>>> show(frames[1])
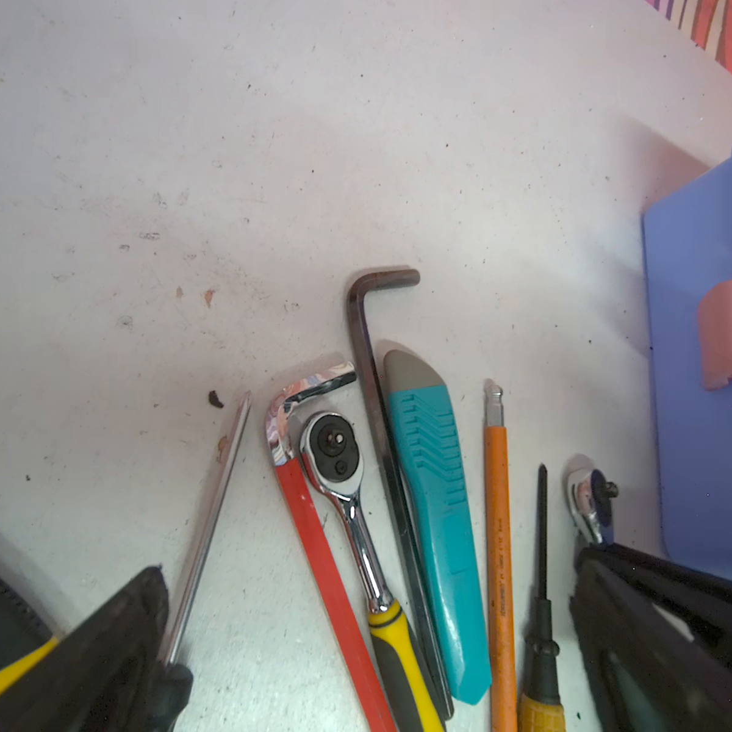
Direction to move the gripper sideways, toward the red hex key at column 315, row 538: left.
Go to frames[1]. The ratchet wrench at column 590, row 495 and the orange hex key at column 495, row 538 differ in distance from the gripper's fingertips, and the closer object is the orange hex key.
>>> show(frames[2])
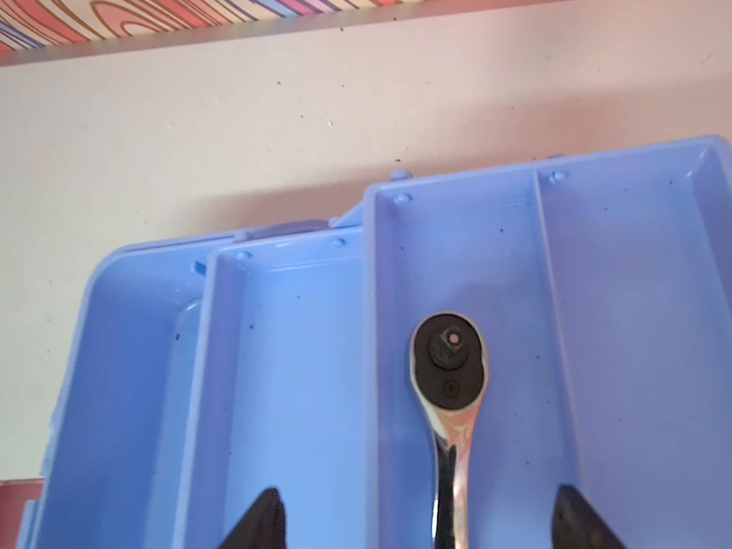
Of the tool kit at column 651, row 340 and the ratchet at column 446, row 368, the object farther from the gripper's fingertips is the tool kit.
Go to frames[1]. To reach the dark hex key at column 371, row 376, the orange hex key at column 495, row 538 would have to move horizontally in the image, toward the left.
